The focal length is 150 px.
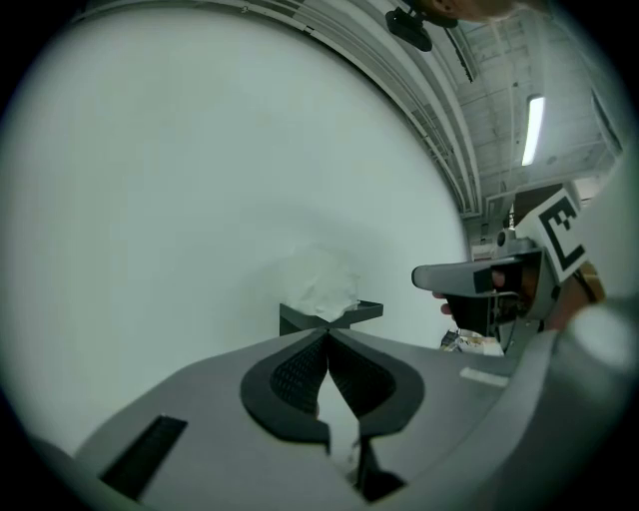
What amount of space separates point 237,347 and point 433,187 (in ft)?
5.411

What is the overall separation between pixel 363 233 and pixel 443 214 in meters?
1.368

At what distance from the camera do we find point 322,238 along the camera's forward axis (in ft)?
1.046

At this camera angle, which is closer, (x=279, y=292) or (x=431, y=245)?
(x=279, y=292)

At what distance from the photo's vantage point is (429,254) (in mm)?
742

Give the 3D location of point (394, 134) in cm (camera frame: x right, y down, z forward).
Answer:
(45.9, -75.5, 73.6)

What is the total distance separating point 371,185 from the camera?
46.0 cm

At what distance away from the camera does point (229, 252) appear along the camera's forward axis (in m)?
0.212

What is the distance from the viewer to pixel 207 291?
187mm

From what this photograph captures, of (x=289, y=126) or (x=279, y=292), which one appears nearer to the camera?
(x=279, y=292)

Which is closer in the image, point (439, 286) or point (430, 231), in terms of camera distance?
point (439, 286)

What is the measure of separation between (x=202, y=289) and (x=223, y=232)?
9.3cm

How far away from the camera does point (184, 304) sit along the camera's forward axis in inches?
6.50

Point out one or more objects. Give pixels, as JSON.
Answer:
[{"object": "roll", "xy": [323, 283]}]

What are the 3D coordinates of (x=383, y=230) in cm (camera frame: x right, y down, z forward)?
(20.3, -8.0, 46.4)

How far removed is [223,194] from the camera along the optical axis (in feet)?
0.696

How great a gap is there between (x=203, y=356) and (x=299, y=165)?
0.401 meters

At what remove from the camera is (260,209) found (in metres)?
0.247
